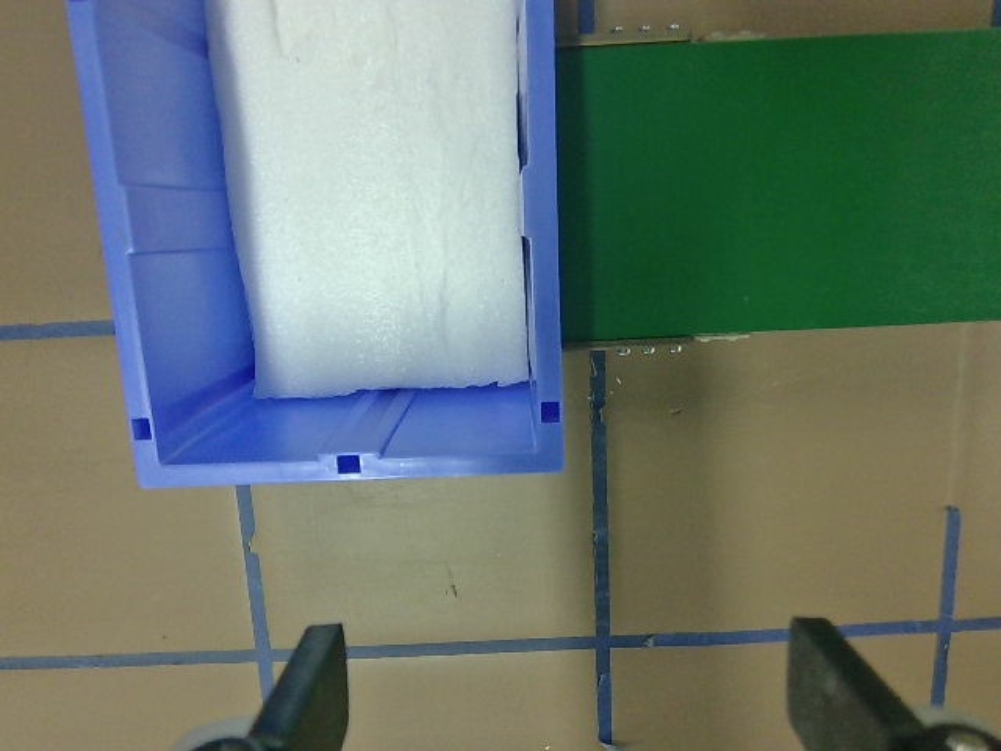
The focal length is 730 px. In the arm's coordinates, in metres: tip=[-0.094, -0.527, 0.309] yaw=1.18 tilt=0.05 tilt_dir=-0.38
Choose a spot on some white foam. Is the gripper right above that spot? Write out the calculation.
White foam: at (366, 110)
Going straight down, the gripper lands at: (533, 435)
Offset right in the picture: about -0.088 m
Offset up in the picture: about 0.166 m
Picture right, in the arm's axes = (cos(yaw), sin(yaw)) = (cos(1.18), sin(1.18)) = (0.381, 0.925)
Picture up, in the arm's axes = (-sin(yaw), cos(yaw)) = (-0.925, 0.381)
Move = offset right * picture right + offset up * picture up = -0.088 * (0.381, 0.925) + 0.166 * (-0.925, 0.381) = (-0.187, -0.018) m
New position = tip + move = (-0.094, -0.527) + (-0.187, -0.018) = (-0.281, -0.545) m
Length of the move = sqrt((-0.187)^2 + (-0.018)^2) = 0.188 m
Lined up (within 0.02 m)? 0.188 >= 0.02, so no
